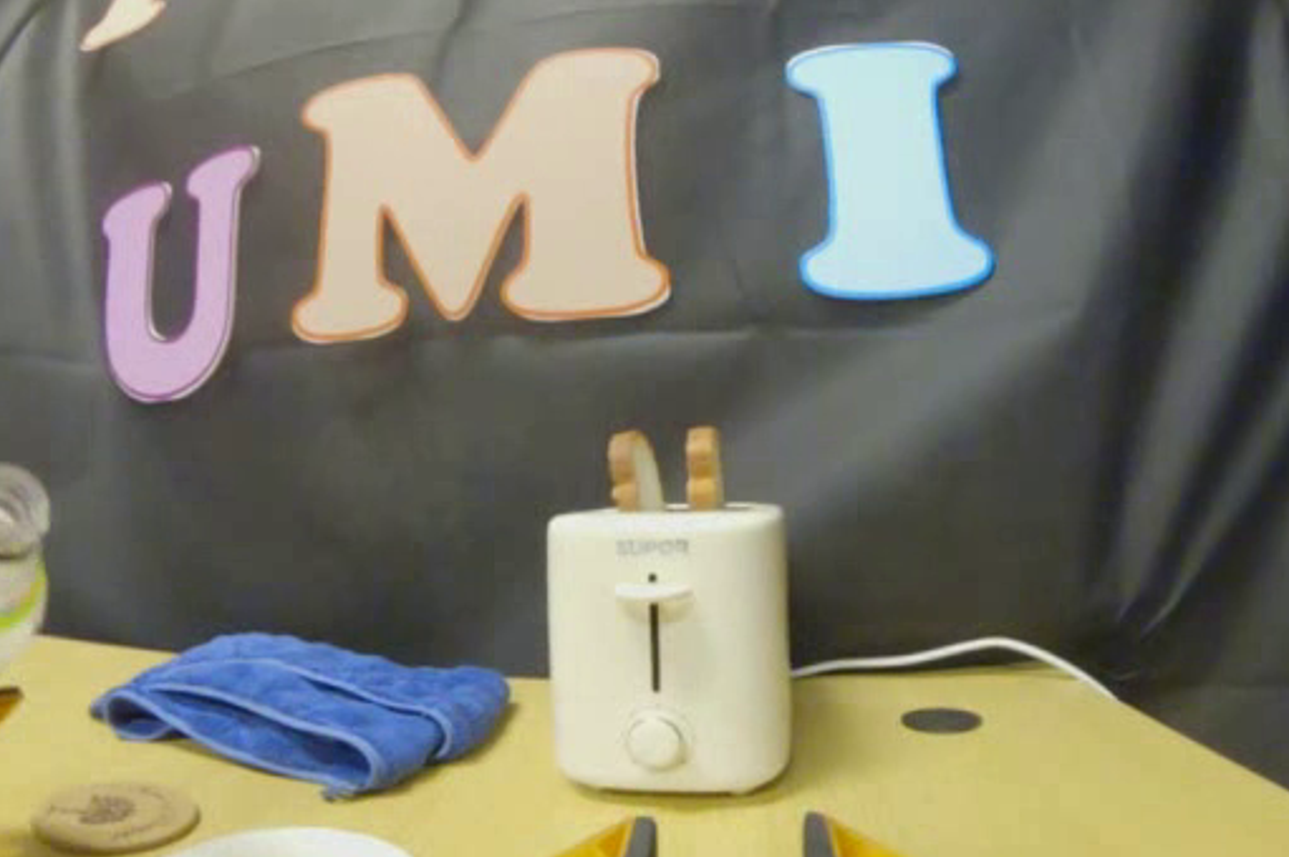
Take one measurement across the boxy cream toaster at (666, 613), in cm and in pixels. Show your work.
True size ~ 12.7 cm
Opposite edges: (547, 618), (789, 608)
Size in the image = sqrt((789 - 547)**2 + (618 - 608)**2) = 242 px
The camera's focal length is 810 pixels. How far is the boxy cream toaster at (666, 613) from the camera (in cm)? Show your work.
Distance from the camera = focal length * true size / size in the image = 810 * 12.7 / 242 = 42.5 cm
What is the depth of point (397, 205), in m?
0.690
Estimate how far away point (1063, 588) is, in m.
0.644
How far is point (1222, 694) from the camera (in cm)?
61.0
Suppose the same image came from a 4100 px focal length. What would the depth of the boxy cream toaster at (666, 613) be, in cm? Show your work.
Distance from the camera = focal length * true size / size in the image = 4100 * 12.7 / 242 = 215.2 cm
